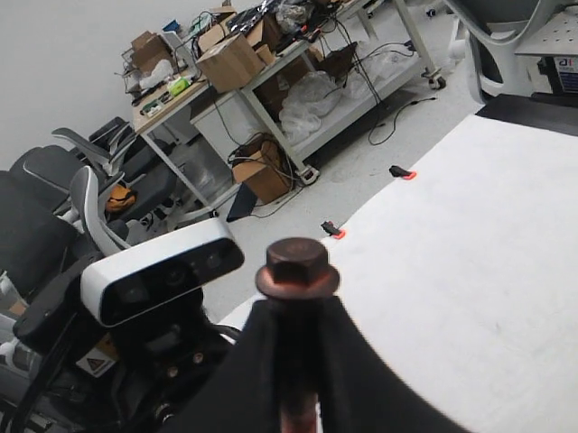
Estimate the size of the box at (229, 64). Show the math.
Real size ≈ 26.3 cm
Edge pixels: (210, 81), (250, 47)
Size in pixels = √((250 − 210)² + (81 − 47)²) = 52 px
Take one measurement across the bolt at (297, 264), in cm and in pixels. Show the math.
Real size ≈ 1.5 cm
Edge pixels: (297, 238), (297, 299)
Size in pixels = 299 − 238 = 61 px
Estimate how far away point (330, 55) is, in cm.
254.2
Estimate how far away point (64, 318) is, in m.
0.239
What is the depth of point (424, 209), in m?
0.656
